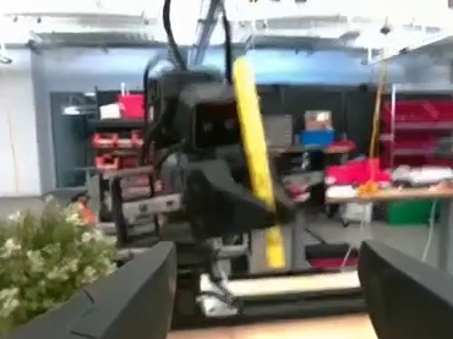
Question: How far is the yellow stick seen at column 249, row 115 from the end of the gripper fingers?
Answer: 16.5 cm.

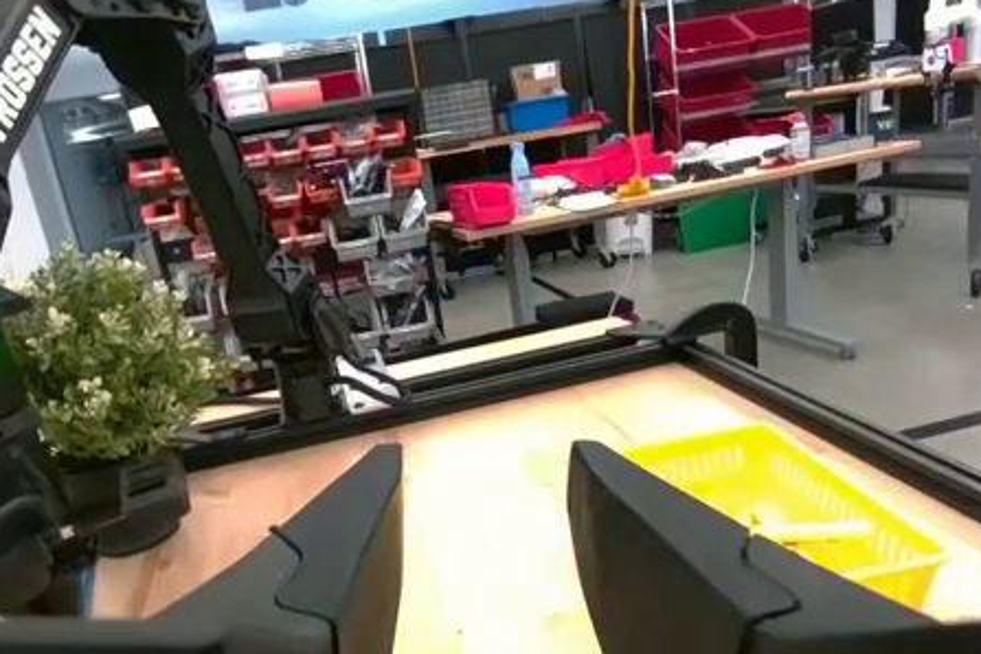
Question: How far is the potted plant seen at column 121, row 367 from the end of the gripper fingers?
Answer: 41.2 cm.

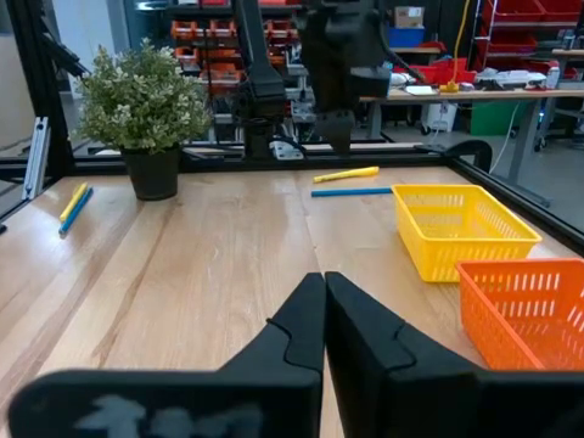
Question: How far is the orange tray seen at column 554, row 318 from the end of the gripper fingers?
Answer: 32.4 cm.

